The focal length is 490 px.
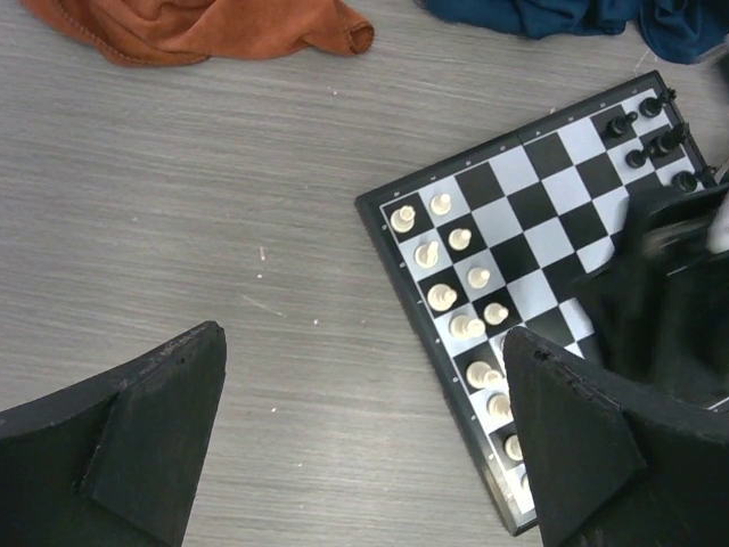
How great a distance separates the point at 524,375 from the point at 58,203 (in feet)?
1.244

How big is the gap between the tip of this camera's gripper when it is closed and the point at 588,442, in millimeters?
74

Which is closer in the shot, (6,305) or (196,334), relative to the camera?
(196,334)

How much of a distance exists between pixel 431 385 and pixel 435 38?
0.289m

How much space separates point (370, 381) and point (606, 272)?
19.9cm

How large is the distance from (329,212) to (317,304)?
0.074 m

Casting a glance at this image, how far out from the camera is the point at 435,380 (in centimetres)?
38.4

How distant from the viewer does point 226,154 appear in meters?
0.390

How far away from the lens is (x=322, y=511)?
14.40 inches

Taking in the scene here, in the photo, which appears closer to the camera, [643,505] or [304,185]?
[643,505]

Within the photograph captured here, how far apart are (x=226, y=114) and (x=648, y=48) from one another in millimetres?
372

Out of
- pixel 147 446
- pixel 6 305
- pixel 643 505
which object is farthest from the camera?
pixel 6 305

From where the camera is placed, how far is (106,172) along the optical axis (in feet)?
1.250

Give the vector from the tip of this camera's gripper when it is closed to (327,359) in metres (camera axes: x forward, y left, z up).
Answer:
(0.230, 0.028, -0.047)

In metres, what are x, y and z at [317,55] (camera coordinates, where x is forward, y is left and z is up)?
(0.406, 0.039, 0.180)

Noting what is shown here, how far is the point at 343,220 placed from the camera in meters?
0.392

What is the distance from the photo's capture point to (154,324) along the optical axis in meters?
0.371

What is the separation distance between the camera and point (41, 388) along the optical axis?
1.181ft

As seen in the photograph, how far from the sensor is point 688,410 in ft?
0.266

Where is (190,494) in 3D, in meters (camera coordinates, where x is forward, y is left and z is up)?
(0.120, 0.043, -0.054)

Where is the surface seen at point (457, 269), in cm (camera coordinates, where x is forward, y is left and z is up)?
(37.8, -7.1, 0.3)

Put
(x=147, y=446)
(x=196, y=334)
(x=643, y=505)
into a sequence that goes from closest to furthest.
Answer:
(x=643, y=505), (x=147, y=446), (x=196, y=334)

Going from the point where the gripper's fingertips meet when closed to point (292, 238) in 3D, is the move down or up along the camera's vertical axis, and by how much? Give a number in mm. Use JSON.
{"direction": "up", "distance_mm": 46}

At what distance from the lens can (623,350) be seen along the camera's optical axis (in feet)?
0.714

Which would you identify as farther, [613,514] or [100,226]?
[100,226]

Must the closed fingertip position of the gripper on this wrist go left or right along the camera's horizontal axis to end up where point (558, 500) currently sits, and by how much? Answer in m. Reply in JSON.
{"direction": "right", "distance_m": 0.042}

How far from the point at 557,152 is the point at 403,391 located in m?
0.228
